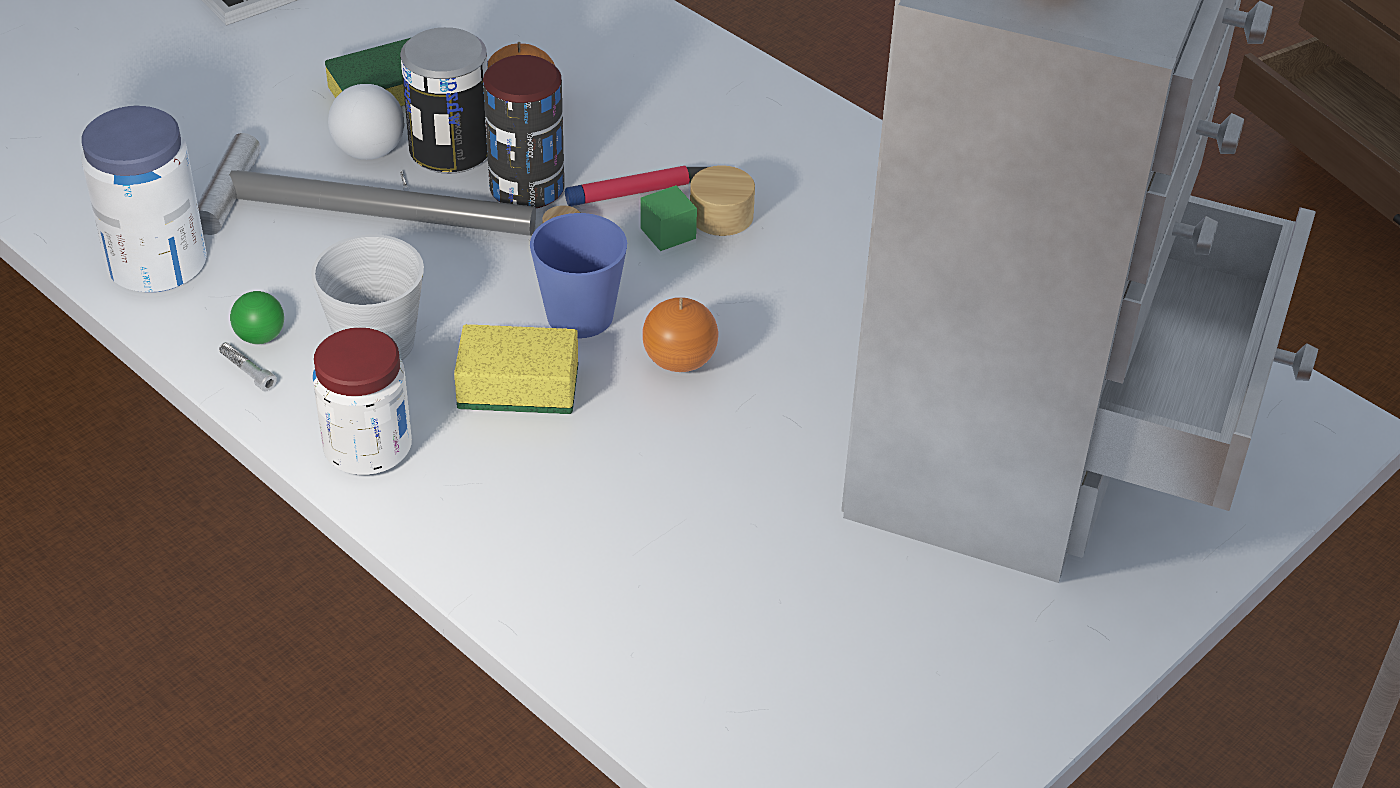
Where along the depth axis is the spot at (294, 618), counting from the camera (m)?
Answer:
2.39 meters
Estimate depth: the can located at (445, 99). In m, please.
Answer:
1.78 meters
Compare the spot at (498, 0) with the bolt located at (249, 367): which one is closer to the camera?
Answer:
The bolt located at (249, 367)
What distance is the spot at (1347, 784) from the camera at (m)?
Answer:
2.21 meters
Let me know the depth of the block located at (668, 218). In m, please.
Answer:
1.75 meters
